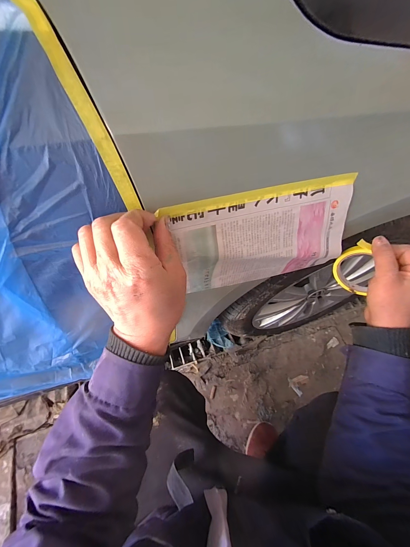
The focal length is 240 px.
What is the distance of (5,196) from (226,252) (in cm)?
23.7

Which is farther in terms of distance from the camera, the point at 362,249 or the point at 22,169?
the point at 362,249

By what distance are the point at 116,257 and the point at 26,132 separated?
0.387 ft

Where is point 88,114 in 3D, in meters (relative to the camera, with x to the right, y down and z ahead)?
(-0.098, -0.134, 0.198)

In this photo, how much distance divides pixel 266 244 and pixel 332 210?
11.0cm

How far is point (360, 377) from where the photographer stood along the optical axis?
363 mm

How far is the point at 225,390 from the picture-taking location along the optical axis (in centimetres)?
85.9

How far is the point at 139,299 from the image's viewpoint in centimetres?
21.8

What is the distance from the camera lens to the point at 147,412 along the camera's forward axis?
0.905 feet

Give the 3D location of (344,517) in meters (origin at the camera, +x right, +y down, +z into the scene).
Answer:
(0.135, 0.238, 0.230)

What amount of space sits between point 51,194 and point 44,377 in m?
0.477

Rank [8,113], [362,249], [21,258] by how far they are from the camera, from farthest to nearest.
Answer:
[362,249]
[21,258]
[8,113]

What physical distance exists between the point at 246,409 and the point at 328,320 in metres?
0.502

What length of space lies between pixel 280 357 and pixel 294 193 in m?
0.763

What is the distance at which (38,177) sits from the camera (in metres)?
0.206

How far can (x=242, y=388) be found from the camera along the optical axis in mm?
858

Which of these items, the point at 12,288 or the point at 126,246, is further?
the point at 12,288

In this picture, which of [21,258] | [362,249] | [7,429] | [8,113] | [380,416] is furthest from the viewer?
[7,429]

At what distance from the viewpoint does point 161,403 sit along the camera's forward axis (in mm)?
574

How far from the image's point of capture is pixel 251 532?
24.5 cm

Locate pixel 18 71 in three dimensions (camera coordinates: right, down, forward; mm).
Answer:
(-139, -150, 176)

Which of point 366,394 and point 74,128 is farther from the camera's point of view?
point 366,394

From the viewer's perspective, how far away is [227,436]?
0.789 m
